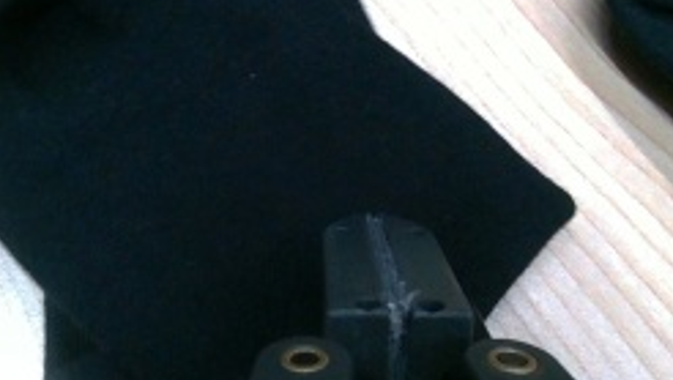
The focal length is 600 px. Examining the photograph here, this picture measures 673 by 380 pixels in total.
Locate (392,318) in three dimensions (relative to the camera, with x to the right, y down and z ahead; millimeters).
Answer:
(7, 16, 74)

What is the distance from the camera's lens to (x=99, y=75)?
4.72 inches

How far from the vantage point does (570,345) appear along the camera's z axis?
11.5cm

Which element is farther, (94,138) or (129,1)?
(129,1)

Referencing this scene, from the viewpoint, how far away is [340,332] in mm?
74

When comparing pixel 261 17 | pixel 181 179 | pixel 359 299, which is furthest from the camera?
pixel 261 17

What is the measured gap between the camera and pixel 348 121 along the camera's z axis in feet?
0.37

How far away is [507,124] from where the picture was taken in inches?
5.29

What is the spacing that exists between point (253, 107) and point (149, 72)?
21 mm

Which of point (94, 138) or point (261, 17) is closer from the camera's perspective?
point (94, 138)

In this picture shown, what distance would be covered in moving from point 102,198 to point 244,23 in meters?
0.05

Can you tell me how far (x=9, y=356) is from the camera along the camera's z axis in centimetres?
10.1

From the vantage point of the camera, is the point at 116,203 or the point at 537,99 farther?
the point at 537,99

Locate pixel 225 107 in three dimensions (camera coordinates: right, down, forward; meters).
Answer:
(-0.019, -0.014, 0.105)

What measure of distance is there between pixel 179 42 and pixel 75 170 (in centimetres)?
3.4

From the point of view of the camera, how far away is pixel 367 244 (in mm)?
91

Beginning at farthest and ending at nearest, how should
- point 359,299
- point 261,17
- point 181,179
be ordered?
point 261,17, point 181,179, point 359,299

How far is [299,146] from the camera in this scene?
10.4cm

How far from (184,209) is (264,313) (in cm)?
2.1

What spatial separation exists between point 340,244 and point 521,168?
0.05 meters

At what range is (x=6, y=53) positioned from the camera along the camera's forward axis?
125 mm

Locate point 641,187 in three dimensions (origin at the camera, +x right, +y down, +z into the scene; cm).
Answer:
(6.6, 0.0, 13.2)

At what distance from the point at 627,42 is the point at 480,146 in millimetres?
57
